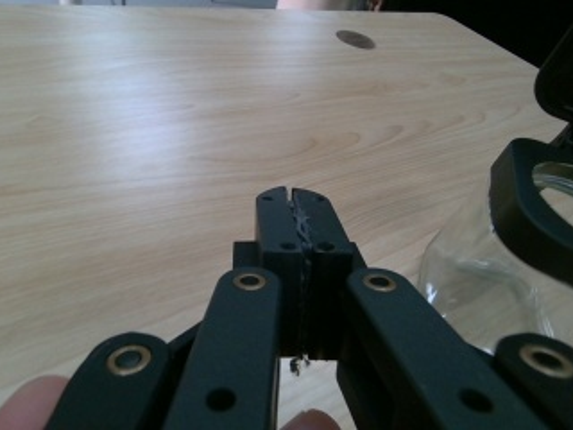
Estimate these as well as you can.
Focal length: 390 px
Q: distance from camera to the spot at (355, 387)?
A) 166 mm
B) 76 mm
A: B
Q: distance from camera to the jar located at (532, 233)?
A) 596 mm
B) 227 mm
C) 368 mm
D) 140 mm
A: D
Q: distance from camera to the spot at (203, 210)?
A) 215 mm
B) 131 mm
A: A
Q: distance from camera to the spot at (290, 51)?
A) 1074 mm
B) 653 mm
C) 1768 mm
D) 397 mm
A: D
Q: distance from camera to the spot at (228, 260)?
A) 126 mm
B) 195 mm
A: B
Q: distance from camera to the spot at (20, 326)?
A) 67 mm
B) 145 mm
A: B
